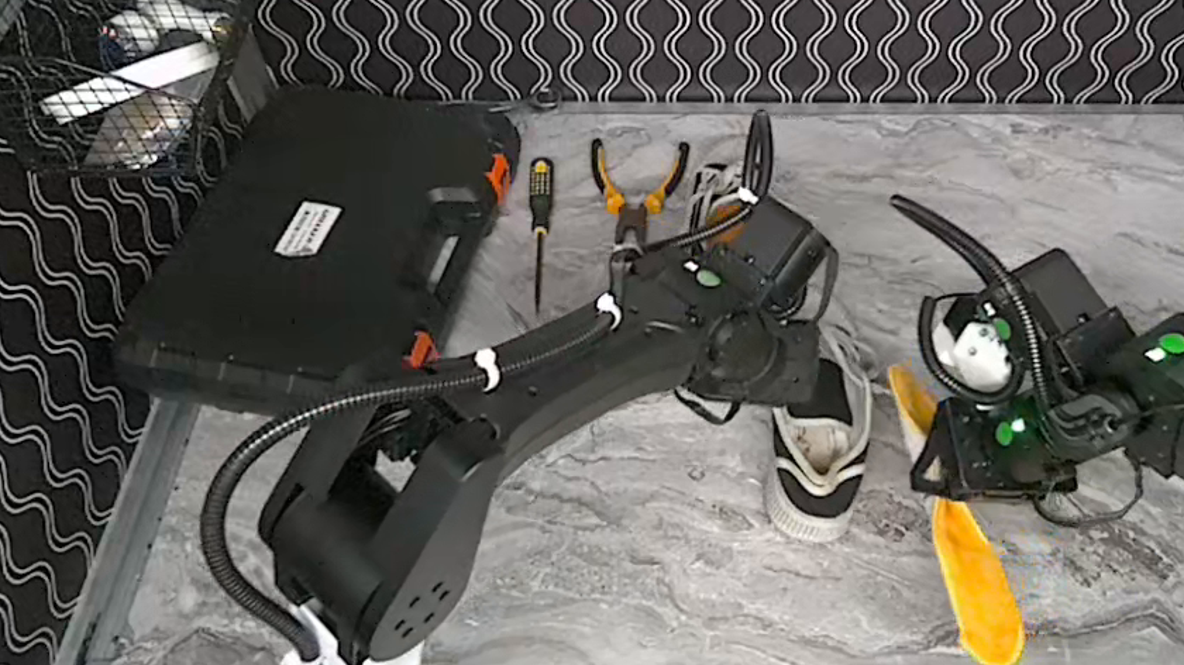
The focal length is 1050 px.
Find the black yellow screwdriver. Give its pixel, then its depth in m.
(541, 169), 1.135 m
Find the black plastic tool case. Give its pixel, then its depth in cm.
(316, 262), 102.0 cm
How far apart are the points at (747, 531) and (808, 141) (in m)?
0.469
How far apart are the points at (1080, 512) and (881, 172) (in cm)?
42.6
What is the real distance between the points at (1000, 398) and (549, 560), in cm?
41.8
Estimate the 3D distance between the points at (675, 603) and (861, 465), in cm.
19.3
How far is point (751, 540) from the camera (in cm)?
91.0
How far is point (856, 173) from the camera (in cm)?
116.8
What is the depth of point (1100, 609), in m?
0.873
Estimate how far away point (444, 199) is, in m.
1.053
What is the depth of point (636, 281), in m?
0.651
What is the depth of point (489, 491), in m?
0.500
